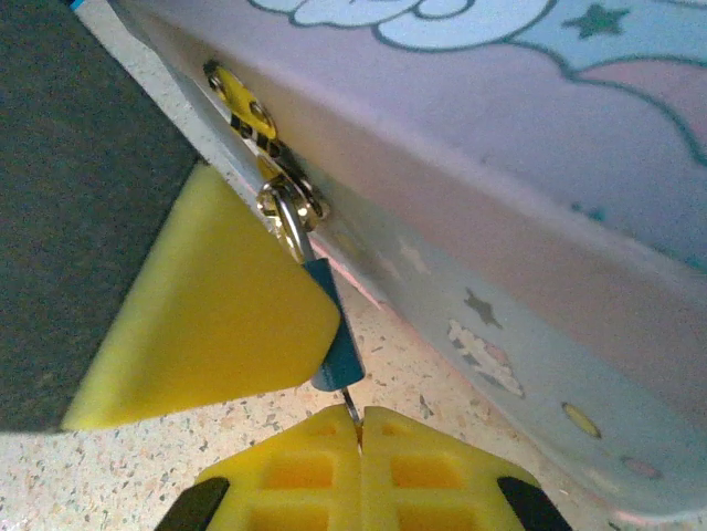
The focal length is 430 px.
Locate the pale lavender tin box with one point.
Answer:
(530,166)

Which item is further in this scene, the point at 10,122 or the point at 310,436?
the point at 310,436

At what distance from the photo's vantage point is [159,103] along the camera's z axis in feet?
0.92

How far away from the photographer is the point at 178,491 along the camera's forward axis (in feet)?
0.47

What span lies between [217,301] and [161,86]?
0.961 feet

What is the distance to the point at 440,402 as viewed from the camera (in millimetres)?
122

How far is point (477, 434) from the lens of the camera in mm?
114

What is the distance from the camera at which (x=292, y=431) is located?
0.08m

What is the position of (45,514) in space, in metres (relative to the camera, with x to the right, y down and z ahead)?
(-0.118, 0.093, 0.163)

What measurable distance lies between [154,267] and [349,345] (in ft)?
0.15

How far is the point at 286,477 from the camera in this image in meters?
0.07

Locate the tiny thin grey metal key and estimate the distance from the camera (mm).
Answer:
(351, 409), 90 mm

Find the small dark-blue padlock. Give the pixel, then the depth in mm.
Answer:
(346, 356), 85 mm

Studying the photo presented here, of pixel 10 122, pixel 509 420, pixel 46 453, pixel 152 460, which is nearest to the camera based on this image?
pixel 10 122

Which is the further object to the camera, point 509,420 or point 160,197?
point 509,420

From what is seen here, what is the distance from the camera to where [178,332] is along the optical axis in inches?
1.97

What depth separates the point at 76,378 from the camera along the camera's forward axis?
4.6 cm

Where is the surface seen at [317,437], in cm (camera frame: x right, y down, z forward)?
(-0.7, 3.0, 7.7)

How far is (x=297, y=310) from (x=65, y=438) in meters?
0.17
